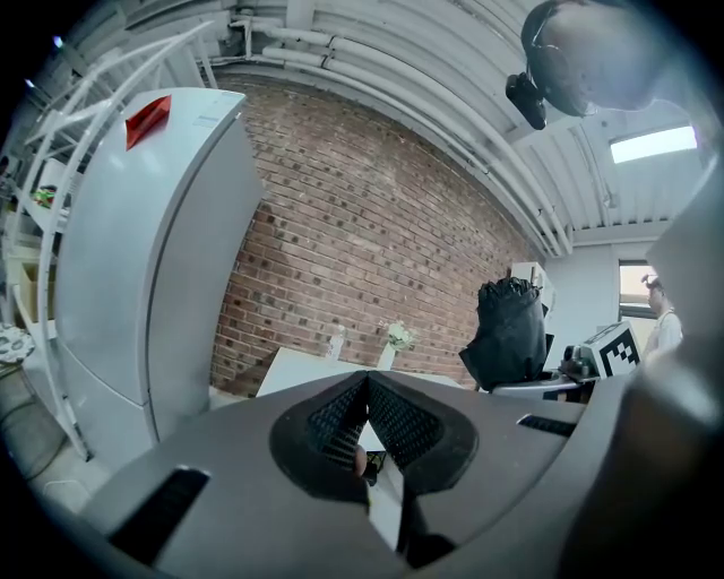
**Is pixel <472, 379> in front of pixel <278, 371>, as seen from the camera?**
Nope.

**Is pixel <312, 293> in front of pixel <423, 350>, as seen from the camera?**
Yep.

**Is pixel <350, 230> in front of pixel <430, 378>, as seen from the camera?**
Yep.

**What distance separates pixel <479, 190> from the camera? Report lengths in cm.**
128.5 cm.

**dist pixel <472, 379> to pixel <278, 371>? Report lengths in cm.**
163.6 cm.

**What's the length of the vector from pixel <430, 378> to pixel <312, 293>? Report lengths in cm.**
97.8 cm.

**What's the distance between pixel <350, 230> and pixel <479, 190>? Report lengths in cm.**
134.3 cm.

